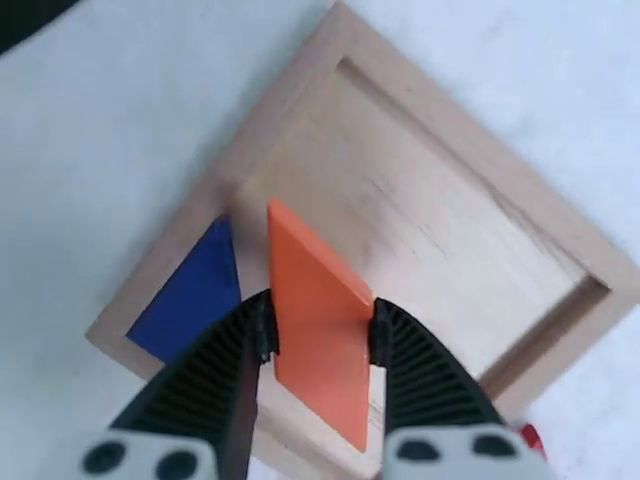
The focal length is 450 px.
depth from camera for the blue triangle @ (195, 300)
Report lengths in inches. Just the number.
5.4
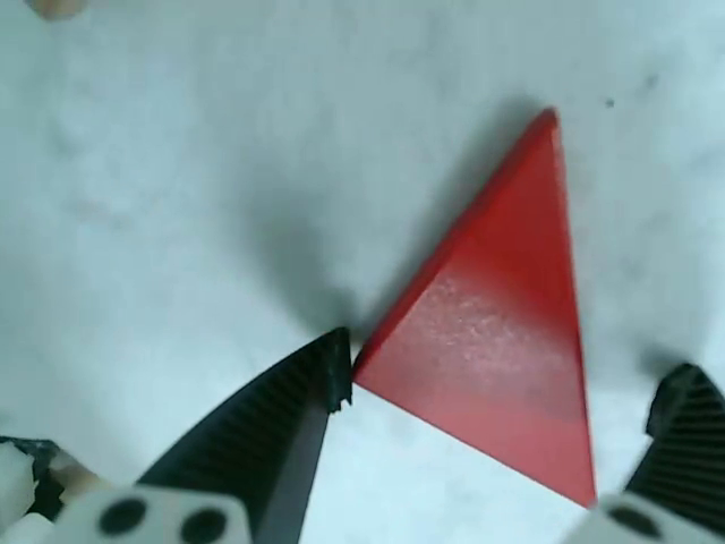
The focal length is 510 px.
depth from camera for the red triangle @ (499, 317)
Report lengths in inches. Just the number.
4.1
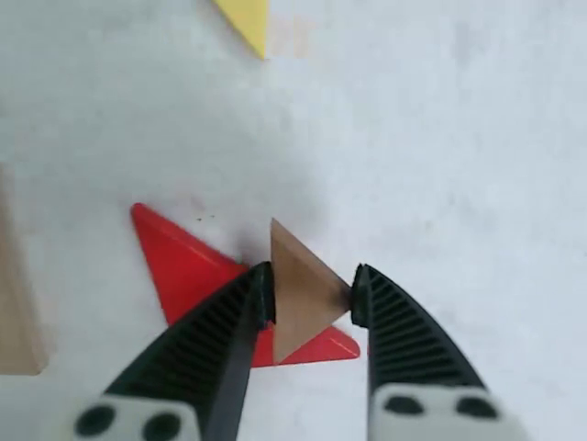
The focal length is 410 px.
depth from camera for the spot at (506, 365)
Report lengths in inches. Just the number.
6.2
